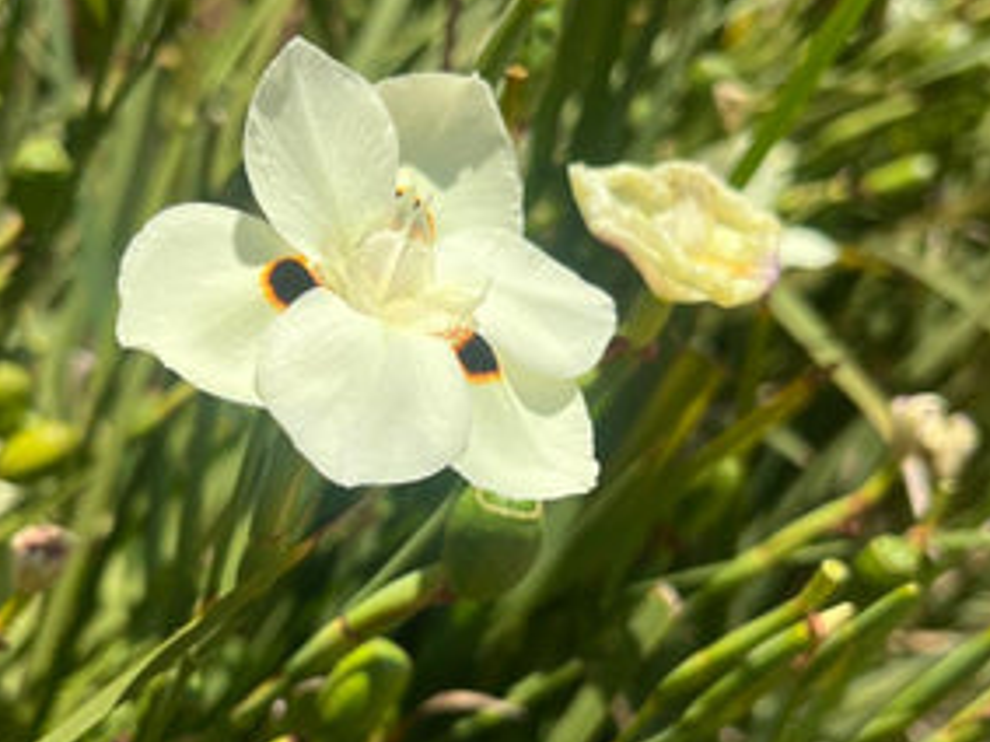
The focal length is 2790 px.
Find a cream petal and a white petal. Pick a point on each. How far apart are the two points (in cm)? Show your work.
Cream petal: pixel (362, 393), depth ~ 32.0 cm
White petal: pixel (320, 152), depth ~ 34.3 cm
Offset in the image plane ~ 3.1 cm
Depth offset = 34.3 - 32.0 = 2.3 cm
Straight-line distance = sqrt(offset in the image plane**2 + depth offset**2) = sqrt(3.1**2 + 2.3**2) = 3.9 cm
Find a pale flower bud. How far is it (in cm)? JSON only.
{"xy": [683, 229], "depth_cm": 40.1}
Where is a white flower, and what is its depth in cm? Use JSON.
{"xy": [379, 288], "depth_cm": 34.0}
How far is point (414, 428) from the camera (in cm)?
32.0
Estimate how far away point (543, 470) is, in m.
0.341
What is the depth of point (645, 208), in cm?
40.5
